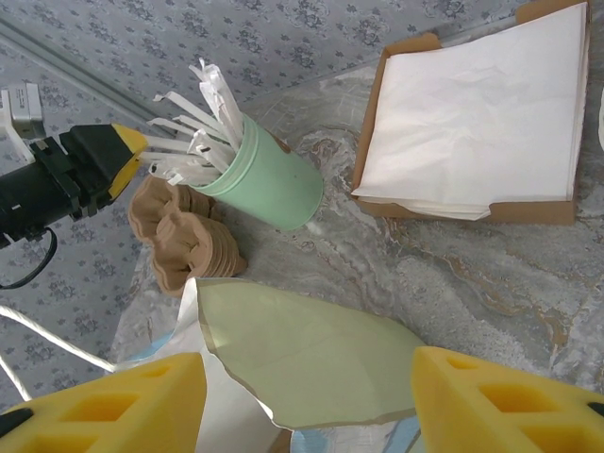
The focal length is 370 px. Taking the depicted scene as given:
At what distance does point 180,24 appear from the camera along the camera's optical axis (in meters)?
0.57

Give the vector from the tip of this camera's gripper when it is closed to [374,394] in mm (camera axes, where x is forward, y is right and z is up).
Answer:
(91, 34, -49)

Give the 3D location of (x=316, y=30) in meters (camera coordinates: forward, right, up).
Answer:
(0.533, 0.019, 0.286)

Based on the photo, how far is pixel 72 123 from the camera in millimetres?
726

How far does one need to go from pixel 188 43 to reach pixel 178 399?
65.5 centimetres

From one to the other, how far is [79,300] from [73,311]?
2.4 cm

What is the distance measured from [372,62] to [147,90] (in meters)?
0.48

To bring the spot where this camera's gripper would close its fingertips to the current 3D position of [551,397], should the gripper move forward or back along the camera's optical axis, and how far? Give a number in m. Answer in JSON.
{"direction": "back", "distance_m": 0.029}

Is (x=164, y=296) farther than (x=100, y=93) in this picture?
No

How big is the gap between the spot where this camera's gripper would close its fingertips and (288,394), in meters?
0.08

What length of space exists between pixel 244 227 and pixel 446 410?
0.54 metres

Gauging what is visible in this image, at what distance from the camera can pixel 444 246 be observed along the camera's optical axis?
0.39 m

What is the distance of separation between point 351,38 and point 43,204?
447mm

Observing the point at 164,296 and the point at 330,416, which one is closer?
the point at 330,416

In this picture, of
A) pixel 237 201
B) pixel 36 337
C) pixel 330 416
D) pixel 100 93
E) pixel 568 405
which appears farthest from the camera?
pixel 100 93

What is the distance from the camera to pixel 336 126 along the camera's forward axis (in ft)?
1.78

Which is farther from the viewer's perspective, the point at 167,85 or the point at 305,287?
the point at 167,85

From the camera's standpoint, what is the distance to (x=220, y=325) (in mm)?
190

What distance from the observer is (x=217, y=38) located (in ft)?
1.92

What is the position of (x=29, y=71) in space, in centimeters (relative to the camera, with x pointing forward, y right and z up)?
(67.0, -50.2, 28.6)

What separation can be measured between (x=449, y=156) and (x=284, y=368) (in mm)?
289

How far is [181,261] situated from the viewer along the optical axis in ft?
1.78

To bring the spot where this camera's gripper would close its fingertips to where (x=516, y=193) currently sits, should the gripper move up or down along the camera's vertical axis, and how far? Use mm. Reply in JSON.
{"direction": "up", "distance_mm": 64}

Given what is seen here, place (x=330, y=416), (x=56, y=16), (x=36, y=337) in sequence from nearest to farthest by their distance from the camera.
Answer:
1. (x=330, y=416)
2. (x=56, y=16)
3. (x=36, y=337)

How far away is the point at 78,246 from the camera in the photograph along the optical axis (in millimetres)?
731

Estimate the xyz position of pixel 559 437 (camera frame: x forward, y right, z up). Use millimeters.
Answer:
(59, 41, -34)

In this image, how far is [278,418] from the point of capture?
14.3 centimetres
